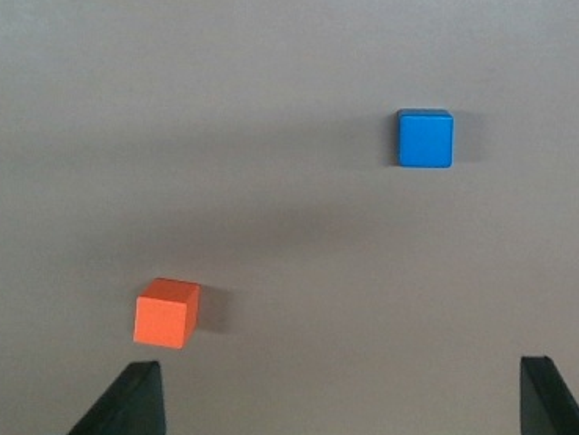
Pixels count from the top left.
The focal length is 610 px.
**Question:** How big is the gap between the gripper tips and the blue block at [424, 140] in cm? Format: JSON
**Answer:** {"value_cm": 41.1}

